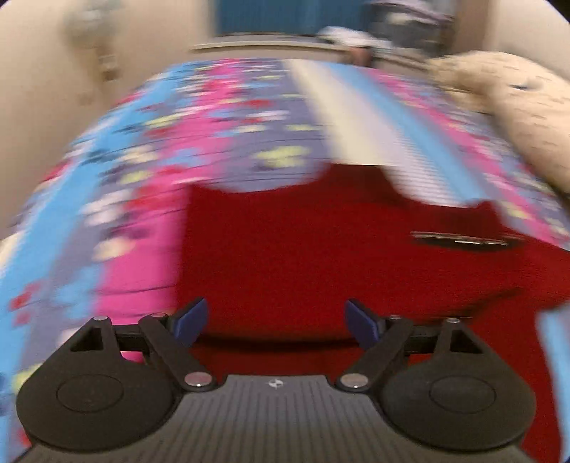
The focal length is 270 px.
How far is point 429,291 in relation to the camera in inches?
9.01

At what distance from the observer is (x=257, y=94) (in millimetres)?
669

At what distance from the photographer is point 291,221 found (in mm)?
278

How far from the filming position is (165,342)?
0.07m

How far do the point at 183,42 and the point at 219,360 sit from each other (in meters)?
1.92

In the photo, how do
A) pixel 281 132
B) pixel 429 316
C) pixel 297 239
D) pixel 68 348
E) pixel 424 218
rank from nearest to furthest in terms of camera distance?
pixel 68 348 → pixel 429 316 → pixel 297 239 → pixel 424 218 → pixel 281 132

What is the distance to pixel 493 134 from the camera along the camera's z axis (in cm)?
71.6

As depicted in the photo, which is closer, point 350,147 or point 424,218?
point 424,218

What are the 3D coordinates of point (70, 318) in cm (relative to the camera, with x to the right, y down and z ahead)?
(-22.1, 8.6, 20.9)

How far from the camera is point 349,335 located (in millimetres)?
203

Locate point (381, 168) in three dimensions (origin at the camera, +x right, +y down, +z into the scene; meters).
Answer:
(0.146, -0.097, 0.343)

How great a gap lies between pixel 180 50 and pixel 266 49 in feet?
1.95

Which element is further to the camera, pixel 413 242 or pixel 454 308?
pixel 413 242

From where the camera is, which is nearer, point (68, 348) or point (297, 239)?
point (68, 348)

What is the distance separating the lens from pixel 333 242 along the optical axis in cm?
26.7

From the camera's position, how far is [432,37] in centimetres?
133.7

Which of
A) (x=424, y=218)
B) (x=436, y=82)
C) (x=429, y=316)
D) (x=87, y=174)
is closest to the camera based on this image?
(x=429, y=316)

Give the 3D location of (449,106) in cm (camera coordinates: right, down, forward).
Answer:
(73.4, -56.0, 85.2)

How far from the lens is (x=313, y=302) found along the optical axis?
0.22 m

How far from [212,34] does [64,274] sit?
2.32 metres

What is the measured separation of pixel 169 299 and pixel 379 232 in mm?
235

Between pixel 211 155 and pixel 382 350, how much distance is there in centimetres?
42.3

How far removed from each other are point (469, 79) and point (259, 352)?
144.0 centimetres
